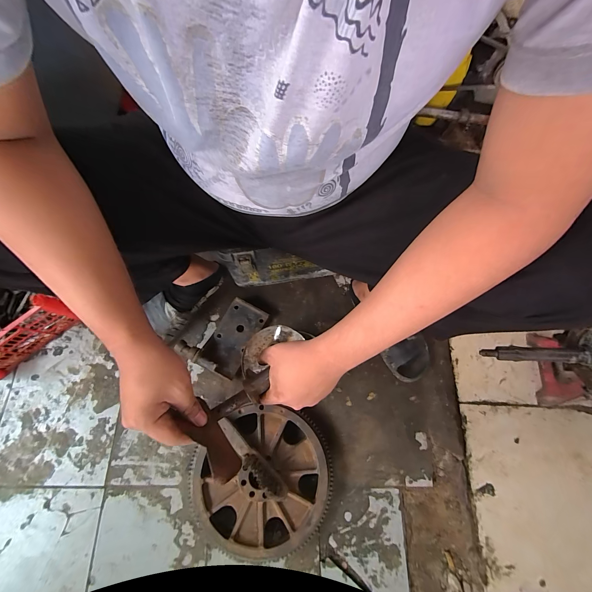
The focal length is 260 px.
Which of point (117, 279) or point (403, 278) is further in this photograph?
point (117, 279)

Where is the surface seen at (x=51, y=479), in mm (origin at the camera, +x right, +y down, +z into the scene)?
(-553, 414, 598)

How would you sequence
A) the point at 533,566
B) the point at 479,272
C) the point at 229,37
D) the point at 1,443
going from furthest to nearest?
1. the point at 1,443
2. the point at 533,566
3. the point at 479,272
4. the point at 229,37

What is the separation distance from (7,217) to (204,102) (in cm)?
20.6

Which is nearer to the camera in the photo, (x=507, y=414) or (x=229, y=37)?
(x=229, y=37)

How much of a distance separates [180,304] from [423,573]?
805 millimetres

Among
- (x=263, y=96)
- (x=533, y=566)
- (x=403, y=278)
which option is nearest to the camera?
(x=263, y=96)

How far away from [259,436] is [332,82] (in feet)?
2.116

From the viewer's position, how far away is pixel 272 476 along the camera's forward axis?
0.550 meters

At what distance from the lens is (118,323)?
0.929ft

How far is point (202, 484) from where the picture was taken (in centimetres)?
57.3

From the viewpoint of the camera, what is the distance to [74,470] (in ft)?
2.006

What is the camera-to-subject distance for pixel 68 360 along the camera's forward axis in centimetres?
69.2

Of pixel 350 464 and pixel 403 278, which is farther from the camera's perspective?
pixel 350 464

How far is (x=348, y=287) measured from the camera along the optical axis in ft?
2.524

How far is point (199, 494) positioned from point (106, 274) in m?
0.520

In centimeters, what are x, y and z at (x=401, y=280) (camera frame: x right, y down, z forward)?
(11.1, -1.7, 27.9)

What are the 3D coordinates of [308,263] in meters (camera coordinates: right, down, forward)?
(0.033, -0.083, 0.685)

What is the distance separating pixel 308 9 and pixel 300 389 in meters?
0.342

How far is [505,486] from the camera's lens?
0.603 metres

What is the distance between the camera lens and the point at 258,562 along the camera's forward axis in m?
0.538

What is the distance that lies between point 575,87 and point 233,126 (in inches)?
9.34

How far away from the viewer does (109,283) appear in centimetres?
29.7
